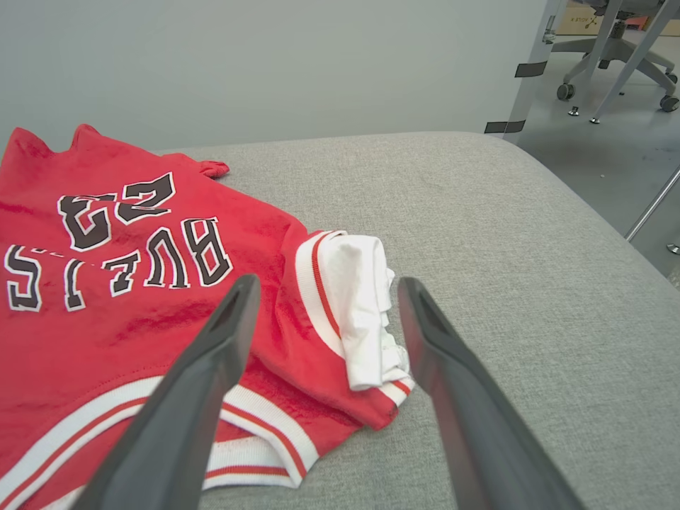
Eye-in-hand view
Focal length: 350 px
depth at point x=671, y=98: 1.39 metres
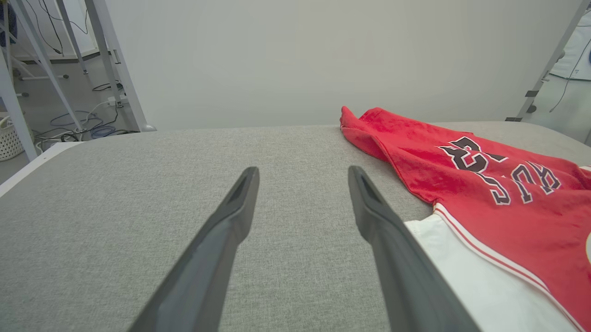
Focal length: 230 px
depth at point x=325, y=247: 0.21 metres
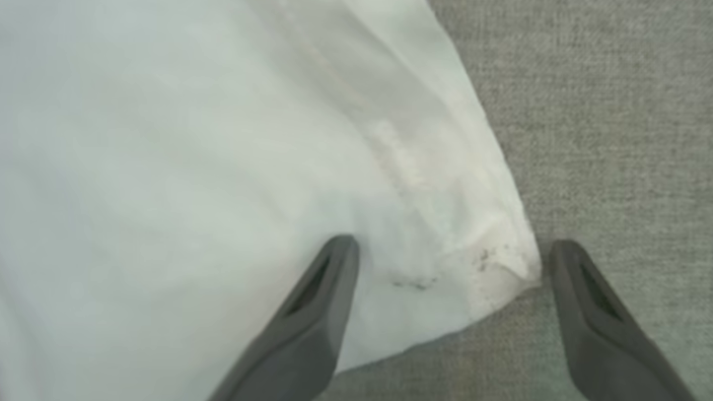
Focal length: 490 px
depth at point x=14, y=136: 0.10 metres
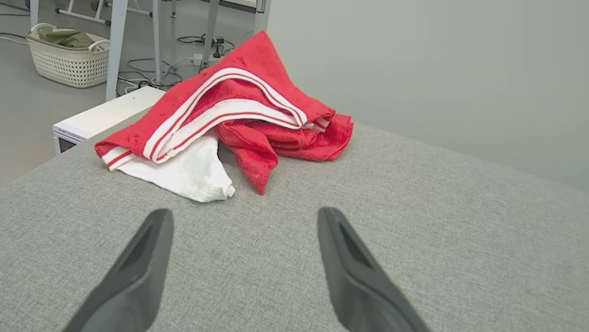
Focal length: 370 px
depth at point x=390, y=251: 0.29 metres
